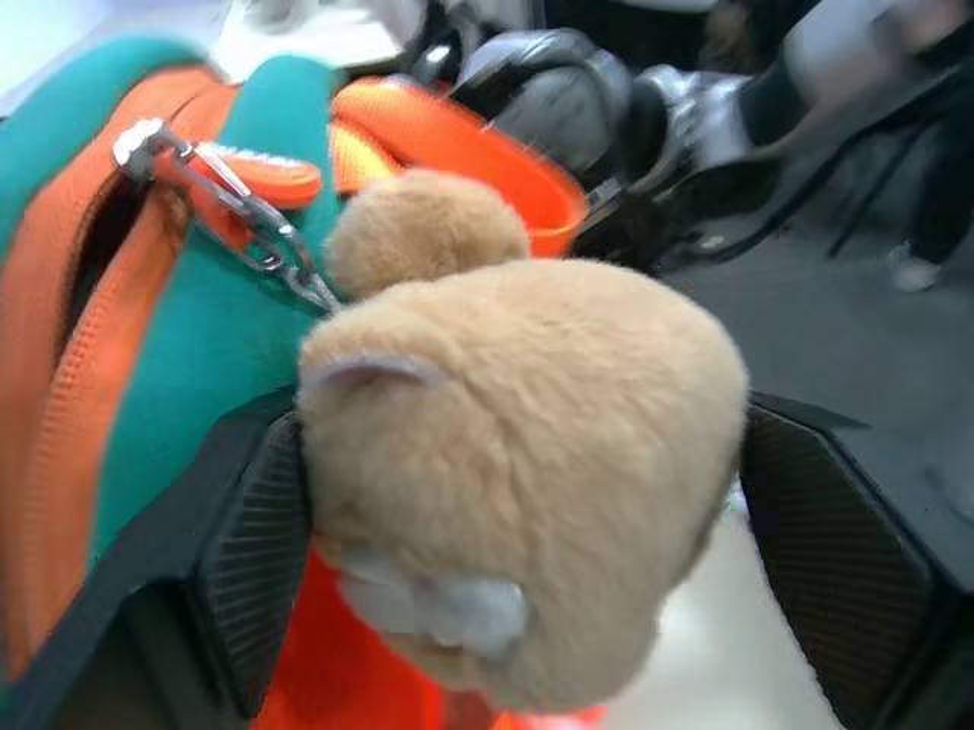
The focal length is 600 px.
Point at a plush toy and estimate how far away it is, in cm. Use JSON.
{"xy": [518, 440], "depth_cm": 7.1}
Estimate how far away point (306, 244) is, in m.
0.102
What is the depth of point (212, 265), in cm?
9.6
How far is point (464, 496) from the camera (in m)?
0.071
